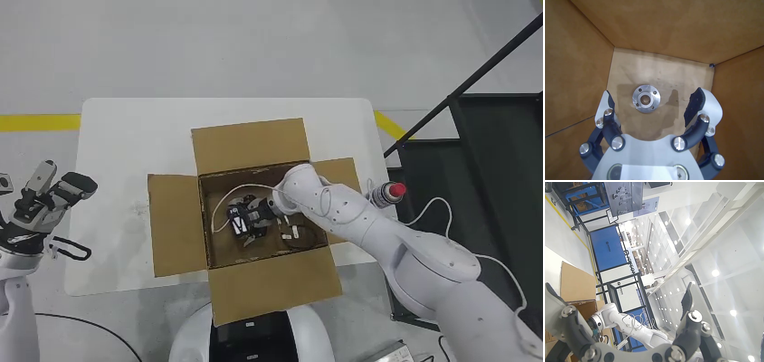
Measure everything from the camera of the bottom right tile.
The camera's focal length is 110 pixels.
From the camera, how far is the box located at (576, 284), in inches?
about 14.5 inches

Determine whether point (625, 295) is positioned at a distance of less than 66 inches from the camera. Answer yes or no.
no

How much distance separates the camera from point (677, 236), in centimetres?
about 527.0 centimetres

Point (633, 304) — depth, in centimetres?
about 320.4 centimetres

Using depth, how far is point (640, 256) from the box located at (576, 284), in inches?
about 226.9 inches

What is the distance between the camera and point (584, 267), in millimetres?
about 2507 millimetres

